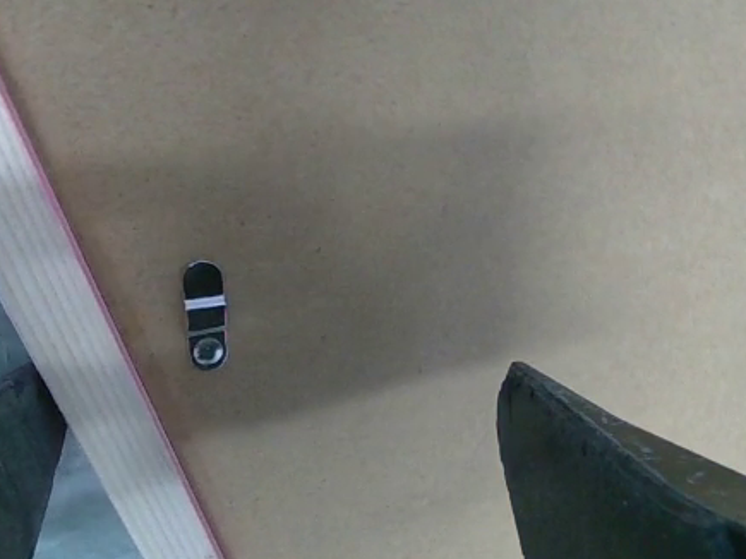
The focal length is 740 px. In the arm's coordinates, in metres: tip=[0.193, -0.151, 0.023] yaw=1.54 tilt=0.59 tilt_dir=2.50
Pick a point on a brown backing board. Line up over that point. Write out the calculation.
Brown backing board: at (589, 122)
Going straight down, the gripper lands at: (264, 345)
Error right in the image ≈ 0.074 m
Error up in the image ≈ 0.044 m
Image right, in the arm's axes = (cos(yaw), sin(yaw)) = (cos(1.54), sin(1.54)) = (0.031, 1.000)
Image up, in the arm's axes = (-sin(yaw), cos(yaw)) = (-1.000, 0.031)
Move = error right × image right + error up × image up = 0.074 × (0.031, 1.000) + 0.044 × (-1.000, 0.031) = (-0.042, 0.075) m
Goal = tip + move = (0.193, -0.151) + (-0.042, 0.075) = (0.151, -0.076) m
Distance to move = √((-0.042)² + 0.075²) = 0.086 m
Lined up before moving (within 0.02 m)? 0.086 ≥ 0.02, so no
